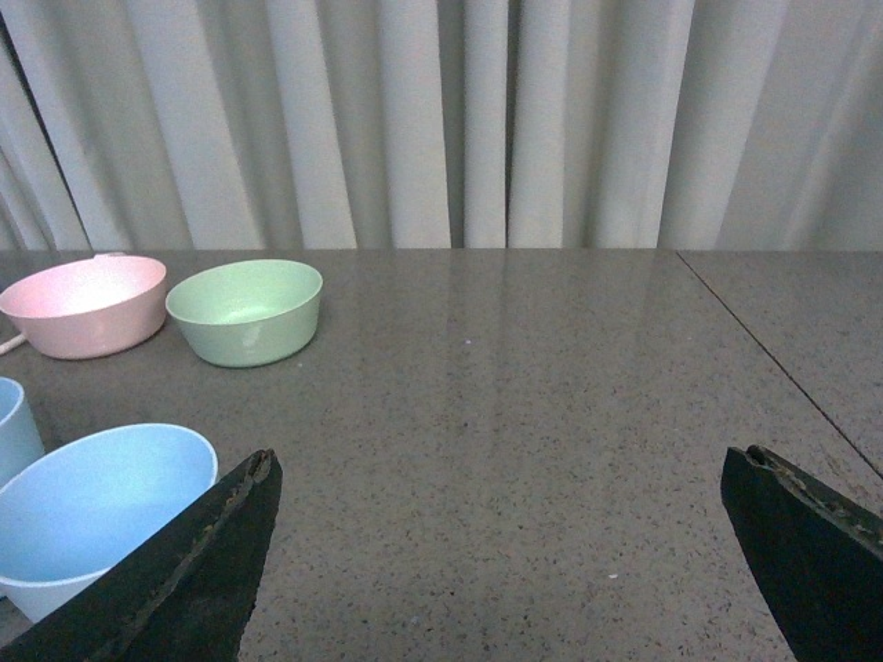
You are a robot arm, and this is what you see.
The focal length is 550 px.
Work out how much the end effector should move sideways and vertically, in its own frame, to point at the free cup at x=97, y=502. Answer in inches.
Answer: To line the gripper up with the free cup at x=97, y=502 in its own frame, it should move 6.1in to the left and 4.3in down.
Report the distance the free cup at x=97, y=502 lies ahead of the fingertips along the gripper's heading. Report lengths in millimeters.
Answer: 90mm in the pointing direction.
